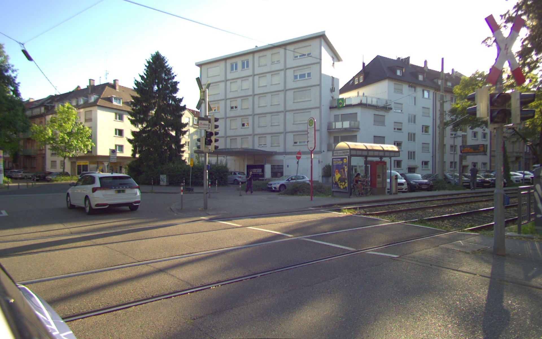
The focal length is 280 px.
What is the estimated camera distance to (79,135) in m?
43.8

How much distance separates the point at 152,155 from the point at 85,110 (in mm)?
28719

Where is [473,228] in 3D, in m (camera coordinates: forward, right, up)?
(7.95, 5.84, -1.65)

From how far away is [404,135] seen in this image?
139 feet

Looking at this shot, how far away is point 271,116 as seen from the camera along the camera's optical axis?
1603 inches

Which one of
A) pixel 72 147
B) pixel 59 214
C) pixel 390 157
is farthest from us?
pixel 72 147

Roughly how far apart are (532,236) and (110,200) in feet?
38.5

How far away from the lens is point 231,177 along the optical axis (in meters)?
34.2

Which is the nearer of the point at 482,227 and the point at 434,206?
the point at 482,227

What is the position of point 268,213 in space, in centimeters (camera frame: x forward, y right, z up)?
(1006, 6, -155)

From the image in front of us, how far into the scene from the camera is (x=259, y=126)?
137 feet

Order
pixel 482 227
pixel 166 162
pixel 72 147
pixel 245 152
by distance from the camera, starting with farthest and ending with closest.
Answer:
pixel 72 147 → pixel 245 152 → pixel 166 162 → pixel 482 227

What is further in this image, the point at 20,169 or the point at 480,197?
the point at 20,169

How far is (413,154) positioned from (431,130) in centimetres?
530

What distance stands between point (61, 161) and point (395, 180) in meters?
58.8

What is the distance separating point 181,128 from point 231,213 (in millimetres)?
24895

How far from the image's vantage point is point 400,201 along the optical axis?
1438 cm

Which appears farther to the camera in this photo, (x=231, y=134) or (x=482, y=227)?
(x=231, y=134)

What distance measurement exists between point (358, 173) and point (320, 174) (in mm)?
20184

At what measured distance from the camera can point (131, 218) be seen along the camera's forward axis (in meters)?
9.17

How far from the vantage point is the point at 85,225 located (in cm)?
805

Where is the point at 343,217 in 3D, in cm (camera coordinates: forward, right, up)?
(913, 248, -155)

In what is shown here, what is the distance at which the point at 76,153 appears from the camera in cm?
5048
